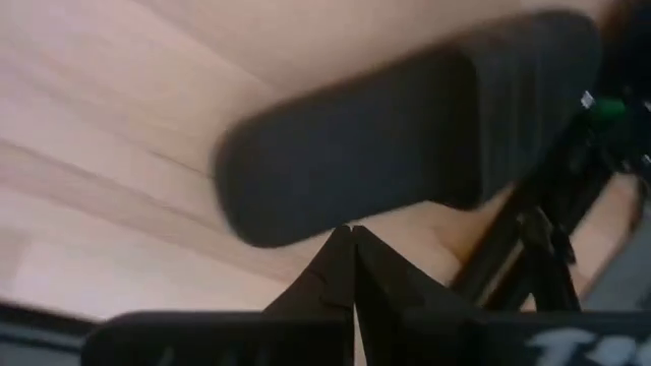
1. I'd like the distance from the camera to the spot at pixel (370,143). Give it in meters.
~0.193 m
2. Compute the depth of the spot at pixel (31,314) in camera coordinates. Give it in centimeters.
~20.4 cm
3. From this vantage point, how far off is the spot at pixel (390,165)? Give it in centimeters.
~20.0 cm
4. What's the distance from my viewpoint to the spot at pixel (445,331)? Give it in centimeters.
~4.5 cm
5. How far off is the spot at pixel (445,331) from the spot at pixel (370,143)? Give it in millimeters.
~155 mm
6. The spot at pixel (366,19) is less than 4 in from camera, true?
no
